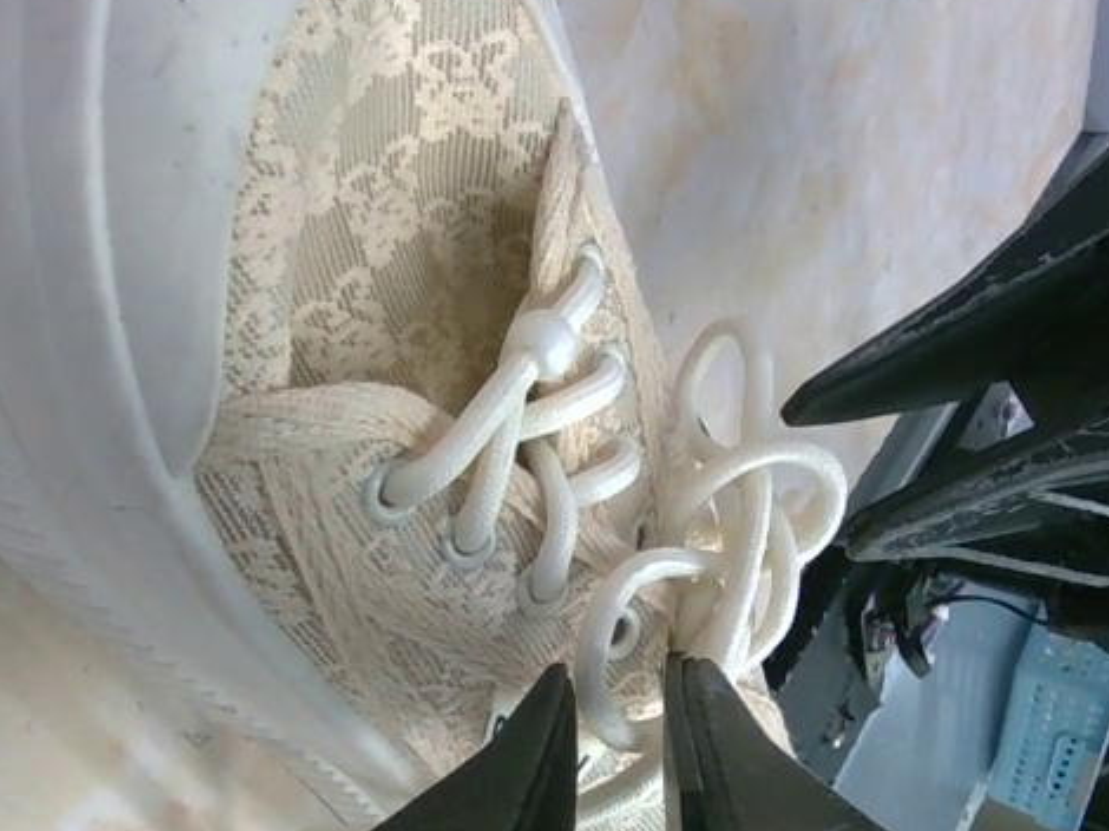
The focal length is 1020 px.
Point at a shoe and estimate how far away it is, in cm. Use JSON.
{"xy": [215, 256], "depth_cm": 10.0}
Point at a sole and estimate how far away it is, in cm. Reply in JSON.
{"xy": [1, 119], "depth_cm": 8.9}
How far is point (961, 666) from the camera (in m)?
0.723
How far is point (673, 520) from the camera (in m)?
0.178
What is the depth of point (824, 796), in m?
0.095
